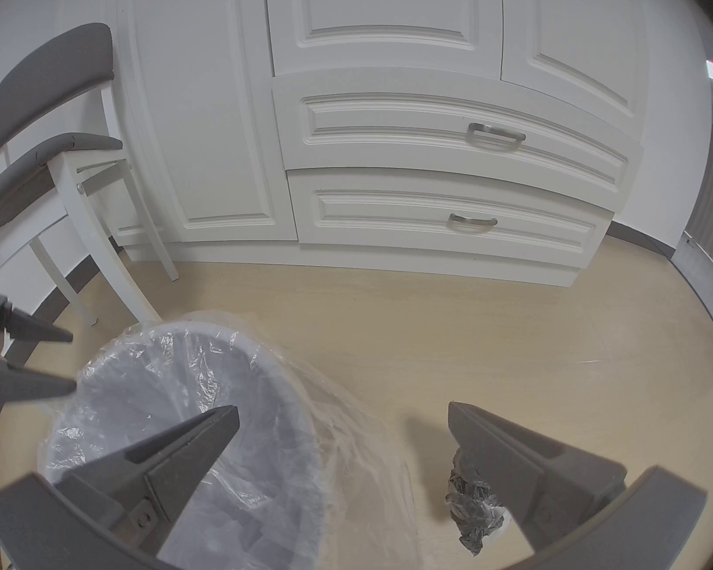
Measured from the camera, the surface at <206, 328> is 14.5 cm away.
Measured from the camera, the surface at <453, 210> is 45.2 cm away.
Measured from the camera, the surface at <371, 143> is 37.4 cm away.
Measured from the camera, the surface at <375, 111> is 33.6 cm away.
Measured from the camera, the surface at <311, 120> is 35.4 cm away.
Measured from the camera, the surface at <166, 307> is 49.2 cm away.
